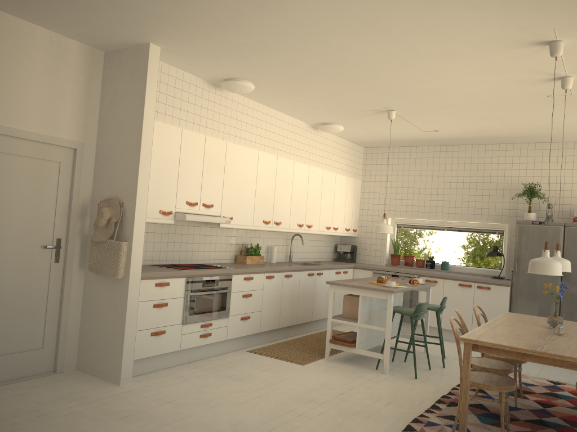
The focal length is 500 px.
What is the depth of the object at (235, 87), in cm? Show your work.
Edges: (221, 84), (254, 88)
Actual span ≈ 35.2 cm
Apparent span = √((254 - 221)² + (88 - 84)²) = 33 px
Depth = focal length × actual span / apparent span = 500 × 35.2 / 33 = 533.3 cm
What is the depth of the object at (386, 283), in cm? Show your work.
Edges: (369, 282), (398, 284)
Actual span ≈ 33.7 cm
Apparent span = √((398 - 369)² + (284 - 282)²) = 29 px
Depth = focal length × actual span / apparent span = 500 × 33.7 / 29 = 581.0 cm
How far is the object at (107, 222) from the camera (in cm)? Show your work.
Edges: (112, 198), (102, 241)
Actual span ≈ 38.6 cm
Apparent span = √((112 - 102)² + (241 - 198)²) = 44 px
Depth = focal length × actual span / apparent span = 500 × 38.6 / 44 = 438.6 cm
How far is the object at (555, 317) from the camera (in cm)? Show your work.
Edges: (561, 282), (555, 329)
Actual span ≈ 38.6 cm
Apparent span = √((561 - 555)² + (329 - 282)²) = 47 px
Depth = focal length × actual span / apparent span = 500 × 38.6 / 47 = 410.6 cm
